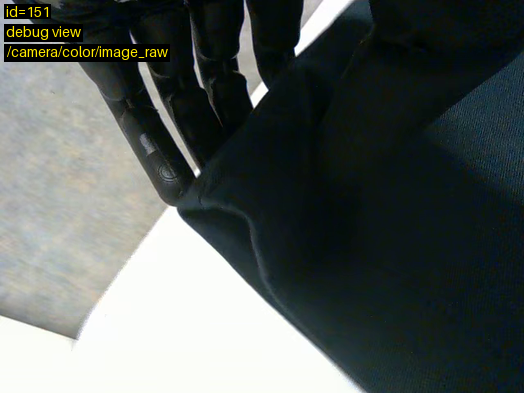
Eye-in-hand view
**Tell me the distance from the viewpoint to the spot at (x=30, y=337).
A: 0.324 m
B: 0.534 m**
B

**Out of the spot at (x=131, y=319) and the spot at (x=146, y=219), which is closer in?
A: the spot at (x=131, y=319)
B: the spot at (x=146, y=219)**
A

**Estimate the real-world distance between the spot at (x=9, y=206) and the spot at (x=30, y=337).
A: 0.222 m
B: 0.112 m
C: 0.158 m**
A

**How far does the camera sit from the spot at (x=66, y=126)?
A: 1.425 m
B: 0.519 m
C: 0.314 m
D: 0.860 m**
B

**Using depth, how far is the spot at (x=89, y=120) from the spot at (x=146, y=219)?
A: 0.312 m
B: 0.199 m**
B

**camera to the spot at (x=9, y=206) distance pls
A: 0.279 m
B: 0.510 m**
B

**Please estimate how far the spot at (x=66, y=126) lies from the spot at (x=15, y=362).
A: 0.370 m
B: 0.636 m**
A

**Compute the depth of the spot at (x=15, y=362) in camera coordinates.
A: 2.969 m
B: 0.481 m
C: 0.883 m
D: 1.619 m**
B

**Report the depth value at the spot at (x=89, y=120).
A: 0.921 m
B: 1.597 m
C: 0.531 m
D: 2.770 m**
C

